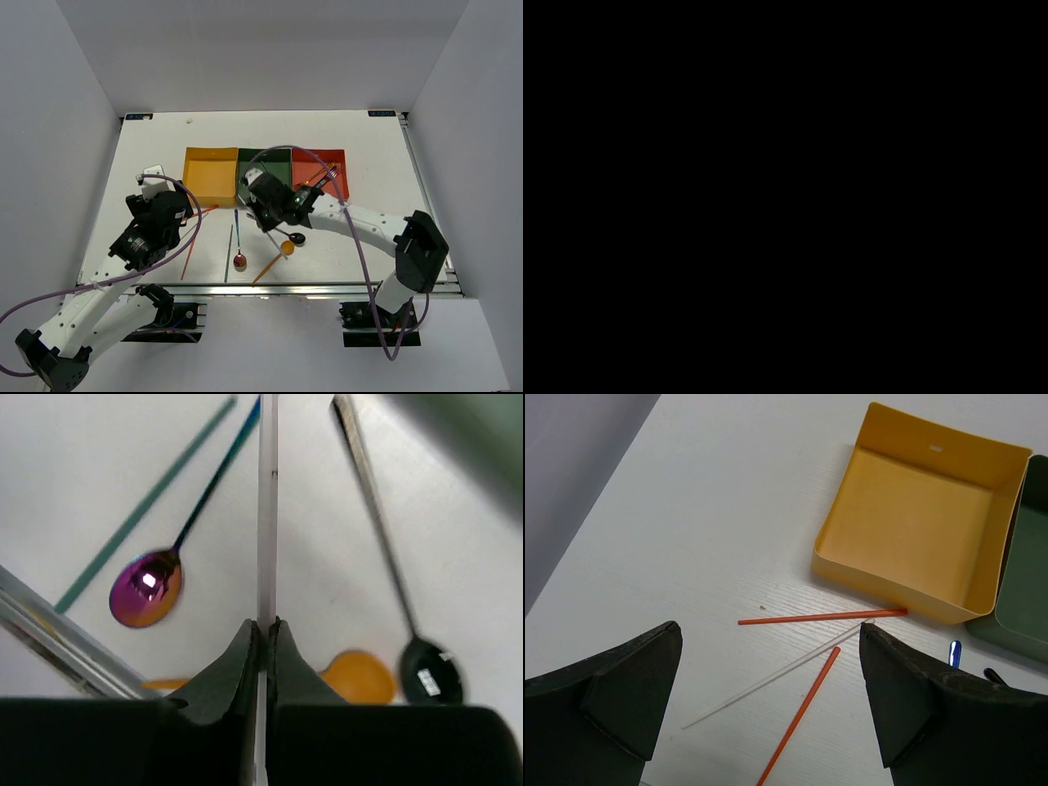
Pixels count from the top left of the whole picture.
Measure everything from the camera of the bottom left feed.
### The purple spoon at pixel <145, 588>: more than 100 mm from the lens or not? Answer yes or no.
yes

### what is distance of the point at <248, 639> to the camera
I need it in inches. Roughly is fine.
5 in

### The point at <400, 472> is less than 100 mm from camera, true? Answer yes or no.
no

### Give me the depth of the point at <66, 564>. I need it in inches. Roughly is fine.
11 in

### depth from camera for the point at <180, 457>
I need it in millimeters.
250 mm

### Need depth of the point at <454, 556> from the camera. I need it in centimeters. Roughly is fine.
24 cm

